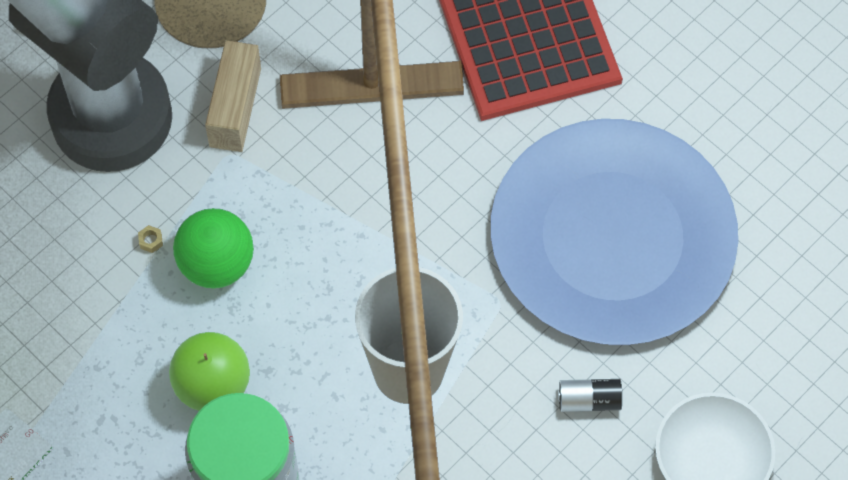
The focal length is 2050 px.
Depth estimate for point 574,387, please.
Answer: about 1.67 m
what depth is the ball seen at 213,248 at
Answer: about 1.67 m
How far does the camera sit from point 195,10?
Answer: about 1.83 m
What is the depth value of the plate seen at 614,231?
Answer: about 1.75 m
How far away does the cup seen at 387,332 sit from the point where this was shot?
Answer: about 1.40 m
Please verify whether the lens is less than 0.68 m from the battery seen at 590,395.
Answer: no
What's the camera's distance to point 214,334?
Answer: about 1.66 m
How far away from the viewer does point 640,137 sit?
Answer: about 1.77 m
